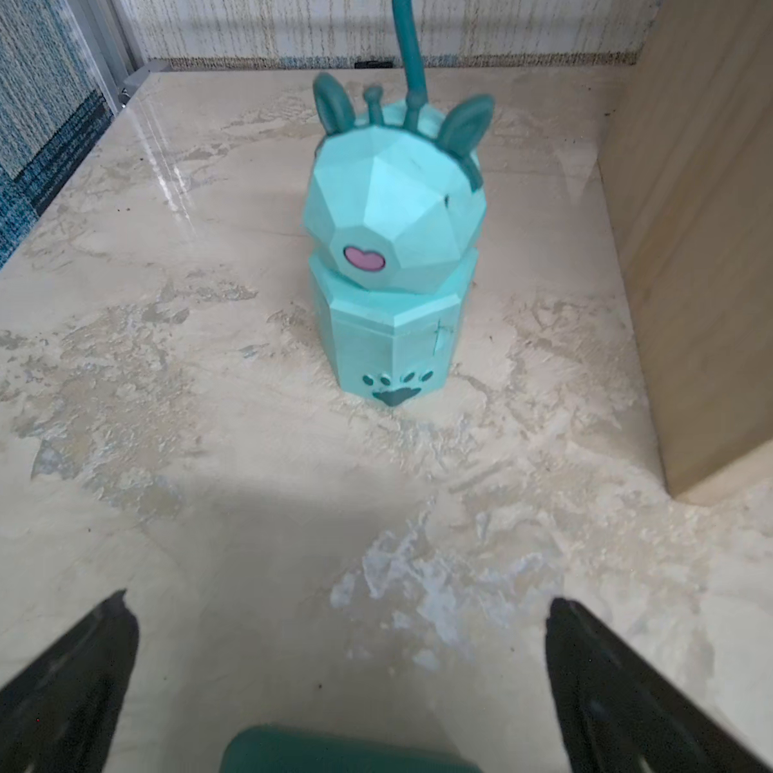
<question>With depth held fixed, what translation aligns the gripper with the teal animal-shaped lamp seen at (392, 268) (cm)? Round it.</question>
<answer>right: 1 cm and up: 6 cm</answer>
<question>From the fingertips, how far forward (along the gripper axis) is the teal animal-shaped lamp seen at (392, 268) (cm)? Round it.</question>
<answer>about 7 cm</answer>
